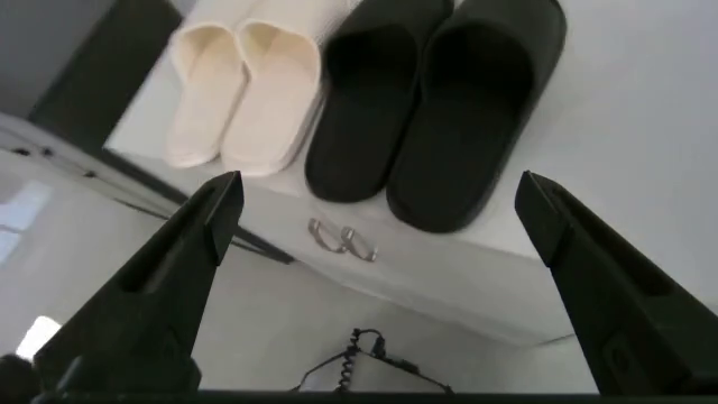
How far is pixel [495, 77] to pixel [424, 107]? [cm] 6.3
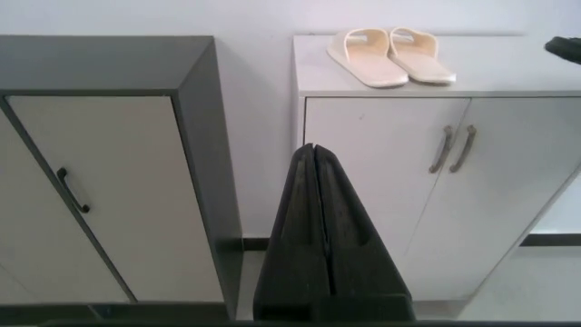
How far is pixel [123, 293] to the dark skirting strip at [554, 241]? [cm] 131.6
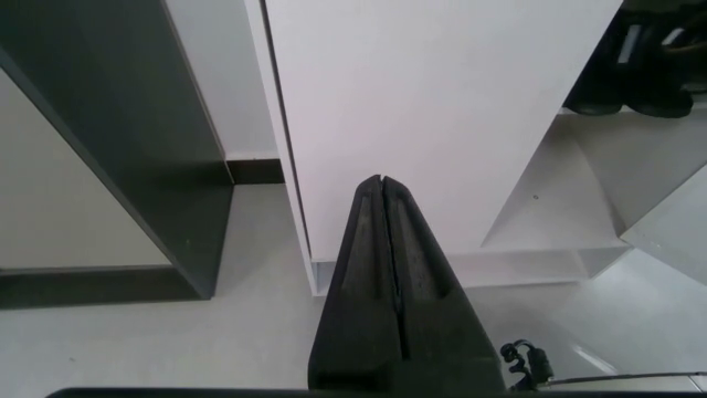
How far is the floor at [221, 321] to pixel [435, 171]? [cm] 41.3
